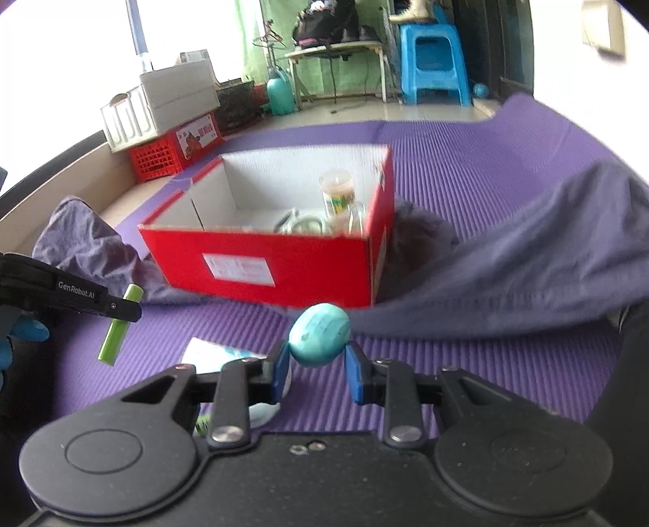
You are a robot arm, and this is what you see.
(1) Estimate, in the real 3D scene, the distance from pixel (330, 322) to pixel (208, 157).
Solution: Around 1.018 metres, point to point.
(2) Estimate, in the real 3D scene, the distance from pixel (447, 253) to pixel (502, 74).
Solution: Around 1.420 metres, point to point.
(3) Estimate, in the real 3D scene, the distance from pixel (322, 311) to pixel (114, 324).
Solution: Around 0.200 metres, point to point.
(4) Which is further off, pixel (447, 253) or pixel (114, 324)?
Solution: Pixel (447, 253) is more distant.
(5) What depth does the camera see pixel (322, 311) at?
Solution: Its depth is about 0.146 metres.
